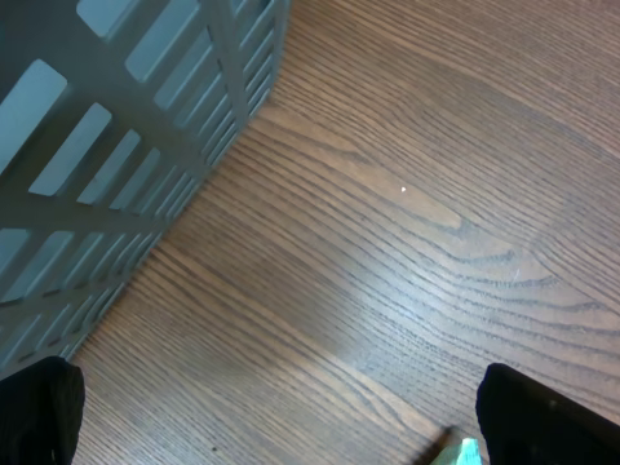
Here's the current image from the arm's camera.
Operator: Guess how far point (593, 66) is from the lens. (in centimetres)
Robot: ~29.7 centimetres
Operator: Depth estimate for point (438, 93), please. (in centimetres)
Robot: ~29.3 centimetres
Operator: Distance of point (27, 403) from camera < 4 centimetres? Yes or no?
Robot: no
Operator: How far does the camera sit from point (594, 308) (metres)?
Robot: ~0.287 metres
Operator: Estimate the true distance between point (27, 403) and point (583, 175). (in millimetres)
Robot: ~327 millimetres
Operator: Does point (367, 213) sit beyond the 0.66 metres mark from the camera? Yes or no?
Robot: no
